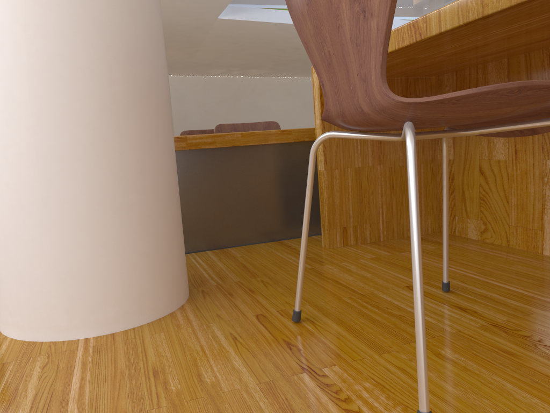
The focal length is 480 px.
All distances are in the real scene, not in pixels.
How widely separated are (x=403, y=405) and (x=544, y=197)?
0.92m

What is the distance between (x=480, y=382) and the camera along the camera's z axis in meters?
0.67

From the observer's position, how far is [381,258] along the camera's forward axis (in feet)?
4.63

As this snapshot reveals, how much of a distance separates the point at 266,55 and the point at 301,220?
9431 mm

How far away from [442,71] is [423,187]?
400mm

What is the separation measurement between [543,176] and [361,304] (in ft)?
2.21

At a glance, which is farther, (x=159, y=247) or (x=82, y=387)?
(x=159, y=247)

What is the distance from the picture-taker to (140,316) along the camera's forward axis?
998 millimetres

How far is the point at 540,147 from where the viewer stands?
1293mm

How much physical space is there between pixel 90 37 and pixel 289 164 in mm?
977

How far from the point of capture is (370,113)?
2.26ft

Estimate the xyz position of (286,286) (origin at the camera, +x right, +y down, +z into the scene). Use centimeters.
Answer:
(3, 20, 120)

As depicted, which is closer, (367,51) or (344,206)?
(367,51)

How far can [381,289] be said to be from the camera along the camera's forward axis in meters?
1.12

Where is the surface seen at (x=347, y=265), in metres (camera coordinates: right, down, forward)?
(0.21, 0.17, 1.36)

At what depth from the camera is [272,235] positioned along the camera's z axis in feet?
5.85

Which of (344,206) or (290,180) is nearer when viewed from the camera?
(344,206)

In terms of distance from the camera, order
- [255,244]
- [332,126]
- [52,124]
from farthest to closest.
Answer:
[255,244] → [332,126] → [52,124]

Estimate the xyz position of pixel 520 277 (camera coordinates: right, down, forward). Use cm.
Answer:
(59, 17, 113)

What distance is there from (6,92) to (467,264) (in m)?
1.15

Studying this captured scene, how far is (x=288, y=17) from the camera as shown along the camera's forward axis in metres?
8.22

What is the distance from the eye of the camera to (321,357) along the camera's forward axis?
787mm

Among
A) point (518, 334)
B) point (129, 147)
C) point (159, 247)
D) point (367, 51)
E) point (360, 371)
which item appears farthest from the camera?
point (159, 247)
